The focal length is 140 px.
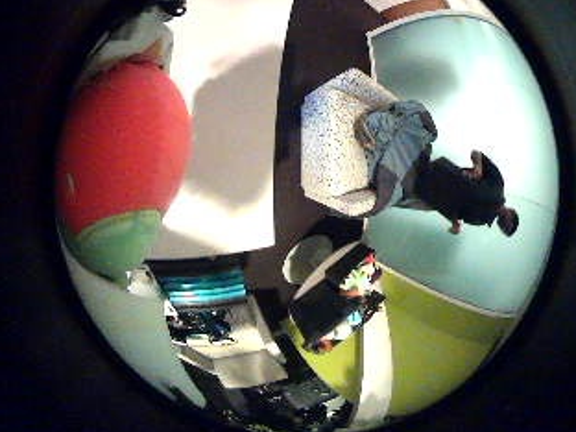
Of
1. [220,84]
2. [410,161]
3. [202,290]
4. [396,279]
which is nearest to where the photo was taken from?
[220,84]

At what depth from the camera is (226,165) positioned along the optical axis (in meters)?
0.224

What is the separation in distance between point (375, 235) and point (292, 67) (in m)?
2.416

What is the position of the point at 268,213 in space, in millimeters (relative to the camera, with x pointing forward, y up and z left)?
(291, 5, 40)

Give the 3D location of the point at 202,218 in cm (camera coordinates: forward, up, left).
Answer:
(23.9, -1.1, 15.8)

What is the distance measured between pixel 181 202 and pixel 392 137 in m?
1.140

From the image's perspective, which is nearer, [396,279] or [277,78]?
[277,78]

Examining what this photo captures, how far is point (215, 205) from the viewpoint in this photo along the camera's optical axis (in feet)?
0.791

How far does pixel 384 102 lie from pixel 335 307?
1.377m

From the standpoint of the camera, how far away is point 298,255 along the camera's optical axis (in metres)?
1.422

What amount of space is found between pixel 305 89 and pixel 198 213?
130.0 centimetres

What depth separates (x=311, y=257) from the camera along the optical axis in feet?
4.924

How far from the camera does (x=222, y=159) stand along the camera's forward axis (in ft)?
0.714

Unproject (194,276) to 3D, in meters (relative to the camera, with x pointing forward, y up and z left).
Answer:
(0.310, -0.161, 0.235)

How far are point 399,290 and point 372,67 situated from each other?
3131 millimetres

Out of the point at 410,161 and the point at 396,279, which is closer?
the point at 410,161

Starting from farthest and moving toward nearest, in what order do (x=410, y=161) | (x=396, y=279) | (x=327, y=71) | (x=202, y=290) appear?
(x=396, y=279)
(x=327, y=71)
(x=410, y=161)
(x=202, y=290)

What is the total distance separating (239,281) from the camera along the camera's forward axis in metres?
0.367

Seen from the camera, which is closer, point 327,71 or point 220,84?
point 220,84

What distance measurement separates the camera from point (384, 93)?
1.718ft

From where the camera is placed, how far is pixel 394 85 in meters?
0.897

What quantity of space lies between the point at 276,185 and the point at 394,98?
1148 millimetres

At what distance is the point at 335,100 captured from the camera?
570 mm
